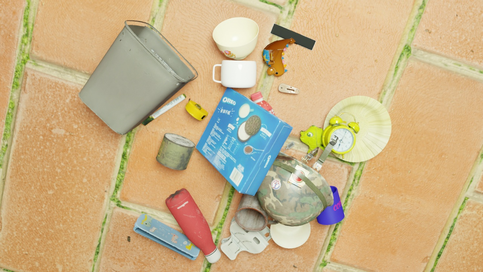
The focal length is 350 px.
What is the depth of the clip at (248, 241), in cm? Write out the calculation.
Edge pixels: (223, 238), (270, 238)
True size across the view ~ 14.1 cm
Size in pixels = 270 - 223 = 47 px
Depth = focal length * true size / size in pixels = 350 * 14.1 / 47 = 105.0 cm
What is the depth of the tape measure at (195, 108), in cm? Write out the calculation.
Edge pixels: (186, 103), (205, 117)
True size across the view ~ 6.4 cm
Size in pixels = sqrt((205 - 186)**2 + (117 - 103)**2) = 24 px
Depth = focal length * true size / size in pixels = 350 * 6.4 / 24 = 93.3 cm
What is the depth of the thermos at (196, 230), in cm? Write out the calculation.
Edge pixels: (174, 193), (217, 260)
True size across the view ~ 23.5 cm
Size in pixels = sqrt((217 - 174)**2 + (260 - 193)**2) = 80 px
Depth = focal length * true size / size in pixels = 350 * 23.5 / 80 = 102.8 cm
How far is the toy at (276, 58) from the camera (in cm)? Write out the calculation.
Edge pixels: (278, 40), (278, 76)
True size across the view ~ 9.7 cm
Size in pixels = 76 - 40 = 36 px
Depth = focal length * true size / size in pixels = 350 * 9.7 / 36 = 94.3 cm
